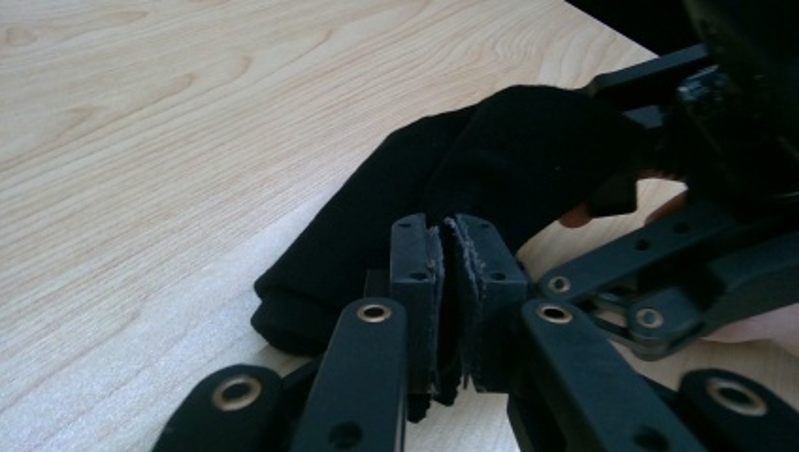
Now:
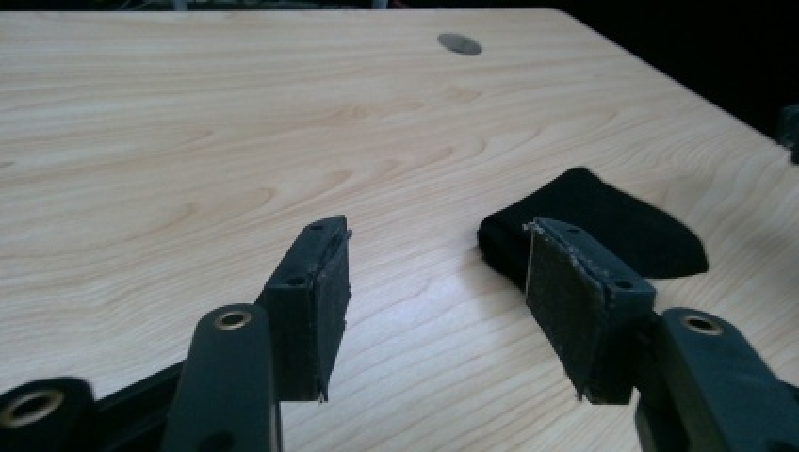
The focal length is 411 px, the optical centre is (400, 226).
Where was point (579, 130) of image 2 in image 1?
[385, 27]
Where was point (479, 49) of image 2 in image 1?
out of view
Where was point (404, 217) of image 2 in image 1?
[99, 200]
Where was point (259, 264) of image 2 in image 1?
out of view
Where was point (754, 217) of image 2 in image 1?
hidden
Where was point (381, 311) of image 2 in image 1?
[37, 388]
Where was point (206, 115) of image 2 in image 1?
out of view
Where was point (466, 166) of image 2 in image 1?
[217, 98]
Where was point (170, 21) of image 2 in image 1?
out of view
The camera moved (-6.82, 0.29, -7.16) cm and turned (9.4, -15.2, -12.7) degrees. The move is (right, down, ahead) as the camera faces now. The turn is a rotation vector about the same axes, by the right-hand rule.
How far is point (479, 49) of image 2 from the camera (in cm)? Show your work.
Same point in image 1: out of view, so can't triangulate
Depth: about 43.6 cm
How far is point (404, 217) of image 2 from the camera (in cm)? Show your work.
Same point in image 1: (99, 200)
Lens distortion: small
With the camera's turn undone = (99, 200) rotated by (-9.4, 15.2, 12.7) degrees = (247, 221)
Disparity in x = 247 - 404 = -157 px
Pixels from centre = 247 - 400 = -153 px
Depth = (focal length * move right - pixels from centre * move ahead) / disparity = (411 * (-6.82) - (-153) * (-7.16)) / (-157) = (-2803.02 - 1095.48) / (-157) = -3898.5 / (-157) = 24.8 cm
